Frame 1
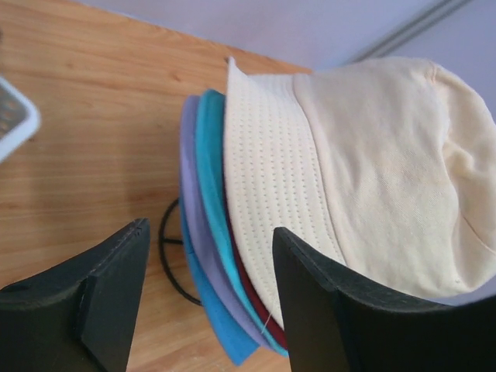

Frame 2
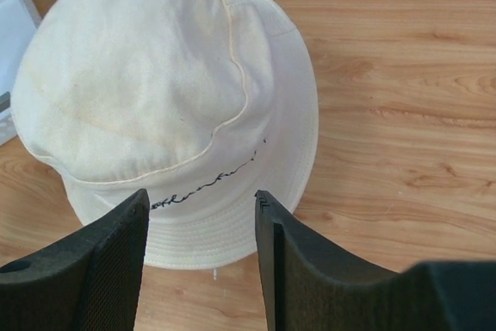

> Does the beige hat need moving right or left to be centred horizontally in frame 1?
left
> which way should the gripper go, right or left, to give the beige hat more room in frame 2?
right
